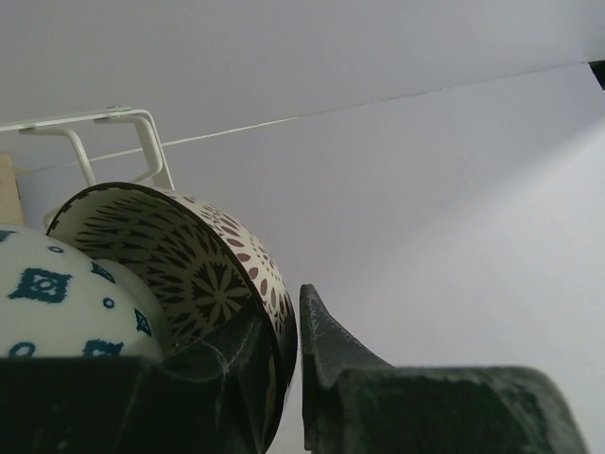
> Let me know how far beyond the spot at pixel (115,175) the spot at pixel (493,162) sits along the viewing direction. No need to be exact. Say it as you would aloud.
eight centimetres
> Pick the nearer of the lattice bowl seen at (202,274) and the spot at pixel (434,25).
the lattice bowl seen at (202,274)
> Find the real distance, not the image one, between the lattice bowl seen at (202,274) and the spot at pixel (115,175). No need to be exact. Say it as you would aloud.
forty-two centimetres
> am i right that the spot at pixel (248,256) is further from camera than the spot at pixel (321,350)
yes
